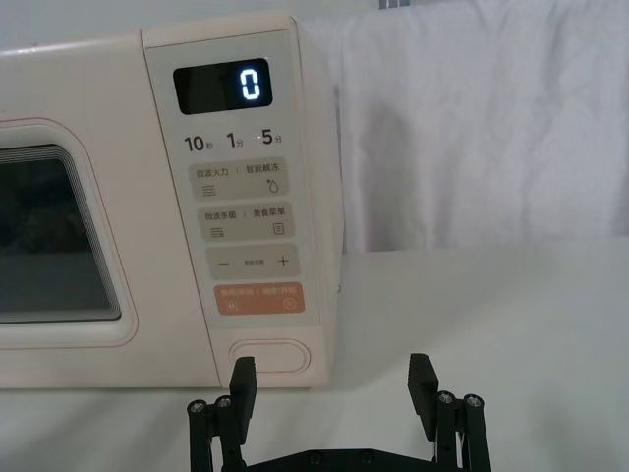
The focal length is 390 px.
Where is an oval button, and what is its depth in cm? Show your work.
Position in the image: (278, 356)
Edges: (230, 356), (310, 356)
Span in the image = 310 - 230 = 80 px
Physical span: about 5.6 cm
Distance = focal length * physical span / span in the image = 390 * 5.6 / 80 = 27.3 cm
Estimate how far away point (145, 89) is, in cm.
21.0
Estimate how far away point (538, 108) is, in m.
0.51
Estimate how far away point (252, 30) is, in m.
0.19
